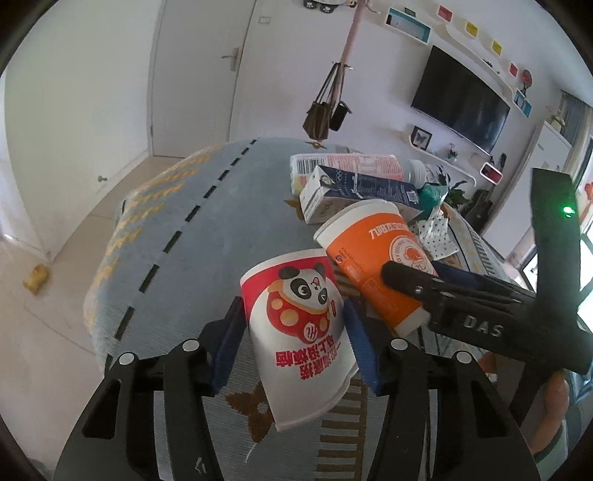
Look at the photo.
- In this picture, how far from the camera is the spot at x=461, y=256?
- 11.8 inches
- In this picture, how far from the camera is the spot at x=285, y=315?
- 3.9 inches
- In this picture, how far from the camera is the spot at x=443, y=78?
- 44.4 inches
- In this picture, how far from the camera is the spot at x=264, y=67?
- 49.9 inches
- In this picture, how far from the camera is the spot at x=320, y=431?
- 4.2 inches
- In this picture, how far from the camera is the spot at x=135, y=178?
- 57.0 inches
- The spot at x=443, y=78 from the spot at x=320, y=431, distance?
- 82.1 inches
